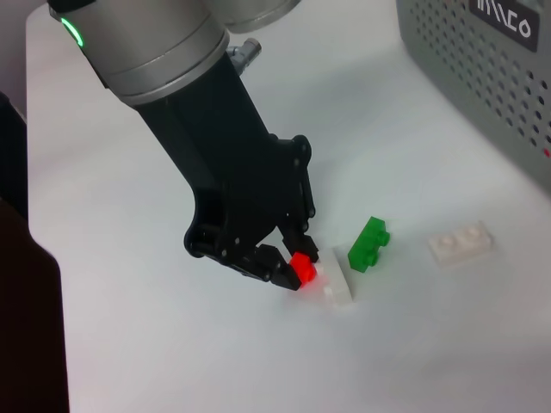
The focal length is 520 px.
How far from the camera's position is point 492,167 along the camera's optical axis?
0.338 metres

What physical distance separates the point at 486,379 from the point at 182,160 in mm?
183

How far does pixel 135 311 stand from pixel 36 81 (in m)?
0.343

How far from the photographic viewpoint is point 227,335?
1.040 ft

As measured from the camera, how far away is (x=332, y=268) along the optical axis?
0.315m

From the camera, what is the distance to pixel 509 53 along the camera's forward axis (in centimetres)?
27.5

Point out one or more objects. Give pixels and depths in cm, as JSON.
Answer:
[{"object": "red block", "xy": [301, 266], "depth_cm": 31.5}, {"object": "white block", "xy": [337, 285], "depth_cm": 30.9}]

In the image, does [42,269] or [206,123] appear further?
[42,269]

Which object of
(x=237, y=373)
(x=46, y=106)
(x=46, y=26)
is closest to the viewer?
(x=237, y=373)

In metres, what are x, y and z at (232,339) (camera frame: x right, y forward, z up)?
(-0.029, 0.314, -0.078)

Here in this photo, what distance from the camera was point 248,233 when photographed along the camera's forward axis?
0.252 meters

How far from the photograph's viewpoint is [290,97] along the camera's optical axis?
43.5 centimetres

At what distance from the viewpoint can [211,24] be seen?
0.657 ft

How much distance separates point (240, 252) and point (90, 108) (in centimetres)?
32.3

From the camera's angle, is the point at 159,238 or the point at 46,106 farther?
the point at 46,106

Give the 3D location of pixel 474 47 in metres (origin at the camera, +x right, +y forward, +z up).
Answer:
(0.112, 0.305, 0.094)

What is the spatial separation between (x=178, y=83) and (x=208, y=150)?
0.033 metres

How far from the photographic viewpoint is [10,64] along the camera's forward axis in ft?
2.501
